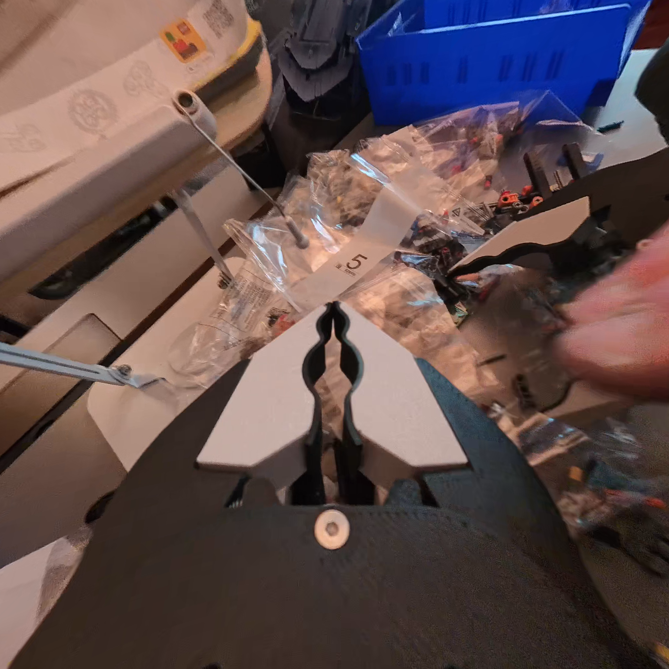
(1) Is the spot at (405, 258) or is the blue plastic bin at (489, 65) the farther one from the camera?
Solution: The blue plastic bin at (489, 65) is the farther one.
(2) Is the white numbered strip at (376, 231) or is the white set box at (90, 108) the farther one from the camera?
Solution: The white numbered strip is the farther one.
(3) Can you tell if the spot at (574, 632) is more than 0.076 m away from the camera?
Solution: no
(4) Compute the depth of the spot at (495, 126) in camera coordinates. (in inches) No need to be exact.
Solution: About 11 in.
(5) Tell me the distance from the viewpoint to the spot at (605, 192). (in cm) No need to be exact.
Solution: I'd say 16 cm.
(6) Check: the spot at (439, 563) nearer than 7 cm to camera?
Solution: yes
